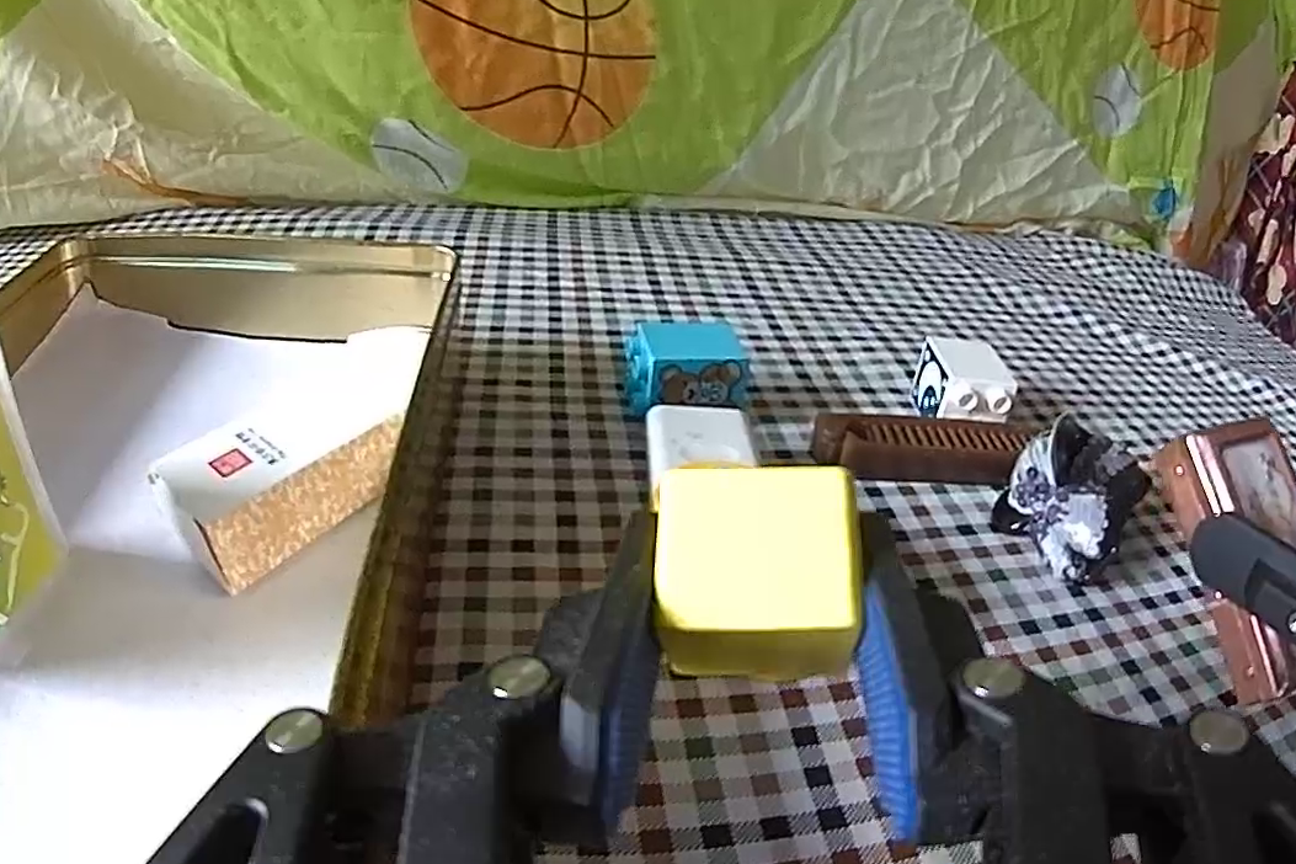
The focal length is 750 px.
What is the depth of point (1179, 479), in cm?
16.8
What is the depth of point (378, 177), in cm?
43.4
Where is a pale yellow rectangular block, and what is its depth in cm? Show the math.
Pixel: (753, 550)
Edge pixels: (655, 573), (860, 573)
Apparent span = 860 - 655 = 205 px
Physical span ≈ 2.8 cm
Distance from the camera = focal length · physical span / apparent span = 750 · 2.8 / 205 = 10.2 cm
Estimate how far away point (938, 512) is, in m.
0.26
